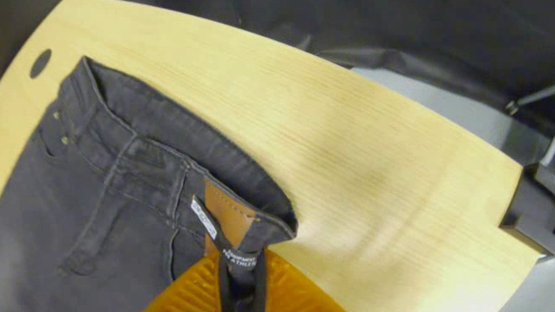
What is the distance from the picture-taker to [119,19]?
0.846ft

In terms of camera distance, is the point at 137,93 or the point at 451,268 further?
the point at 137,93

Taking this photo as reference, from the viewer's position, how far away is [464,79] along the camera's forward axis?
0.907 metres

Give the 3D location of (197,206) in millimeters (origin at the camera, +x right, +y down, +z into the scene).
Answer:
(-51, 38, 167)

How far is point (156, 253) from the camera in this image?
170 millimetres

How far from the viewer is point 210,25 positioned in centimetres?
22.8

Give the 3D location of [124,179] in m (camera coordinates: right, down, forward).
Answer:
(-0.117, 0.022, 0.185)

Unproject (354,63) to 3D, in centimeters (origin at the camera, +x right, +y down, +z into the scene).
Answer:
(33.8, -43.2, 105.7)

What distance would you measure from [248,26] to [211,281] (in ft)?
3.083

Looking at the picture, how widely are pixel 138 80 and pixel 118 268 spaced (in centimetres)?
18.4

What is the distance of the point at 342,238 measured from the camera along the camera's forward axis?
163 millimetres

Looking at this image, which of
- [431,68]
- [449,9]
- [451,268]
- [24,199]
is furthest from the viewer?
[431,68]

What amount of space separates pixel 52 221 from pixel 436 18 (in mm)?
1023

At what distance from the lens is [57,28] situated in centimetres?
29.2

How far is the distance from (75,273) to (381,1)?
95.3 cm

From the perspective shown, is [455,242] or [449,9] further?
[449,9]

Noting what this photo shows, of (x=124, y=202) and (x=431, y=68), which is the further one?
(x=431, y=68)

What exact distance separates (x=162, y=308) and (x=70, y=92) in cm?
26.7

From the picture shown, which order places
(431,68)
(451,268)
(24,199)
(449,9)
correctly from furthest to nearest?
(431,68)
(449,9)
(24,199)
(451,268)

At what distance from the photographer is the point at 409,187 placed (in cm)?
16.5

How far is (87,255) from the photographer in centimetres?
17.5

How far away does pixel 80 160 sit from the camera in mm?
197

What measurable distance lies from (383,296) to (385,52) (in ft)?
3.353
